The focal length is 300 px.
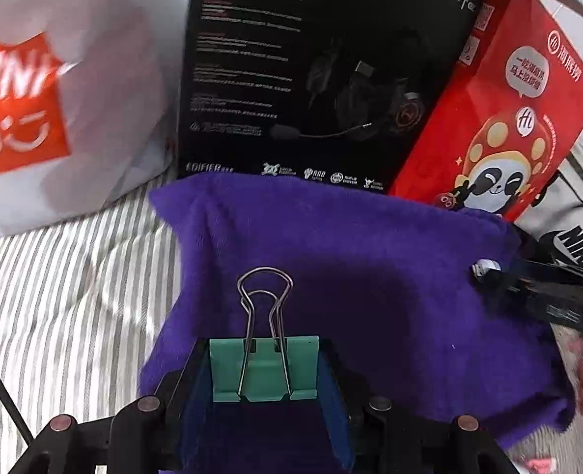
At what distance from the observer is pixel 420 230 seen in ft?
0.84

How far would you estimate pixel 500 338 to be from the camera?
0.706 ft

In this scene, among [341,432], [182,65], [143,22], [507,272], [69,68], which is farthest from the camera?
[507,272]

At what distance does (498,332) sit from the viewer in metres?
0.22

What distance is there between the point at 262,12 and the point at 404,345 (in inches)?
9.45

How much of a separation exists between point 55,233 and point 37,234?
0.054 feet

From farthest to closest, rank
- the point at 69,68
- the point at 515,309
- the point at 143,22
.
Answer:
the point at 515,309 > the point at 143,22 > the point at 69,68

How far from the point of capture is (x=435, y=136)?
0.24m

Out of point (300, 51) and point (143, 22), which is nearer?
point (143, 22)

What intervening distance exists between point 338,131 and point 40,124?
0.21m

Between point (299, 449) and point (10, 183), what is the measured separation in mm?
225

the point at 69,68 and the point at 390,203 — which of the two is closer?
the point at 69,68

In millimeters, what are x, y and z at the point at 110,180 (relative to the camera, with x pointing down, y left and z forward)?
(-44, 128, 186)

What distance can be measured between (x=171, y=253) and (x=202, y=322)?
0.261 feet

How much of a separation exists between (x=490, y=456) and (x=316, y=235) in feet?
0.62

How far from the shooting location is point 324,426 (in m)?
0.14

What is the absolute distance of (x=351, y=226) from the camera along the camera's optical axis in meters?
0.24

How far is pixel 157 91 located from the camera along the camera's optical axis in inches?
7.11

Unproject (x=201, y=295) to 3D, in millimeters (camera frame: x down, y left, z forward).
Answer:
(28, 44, 140)

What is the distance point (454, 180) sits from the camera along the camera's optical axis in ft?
0.88

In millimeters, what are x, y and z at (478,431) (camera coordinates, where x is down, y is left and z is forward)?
(49, -52, 56)

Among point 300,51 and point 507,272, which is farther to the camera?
point 507,272

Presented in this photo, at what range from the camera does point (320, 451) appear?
0.406 ft
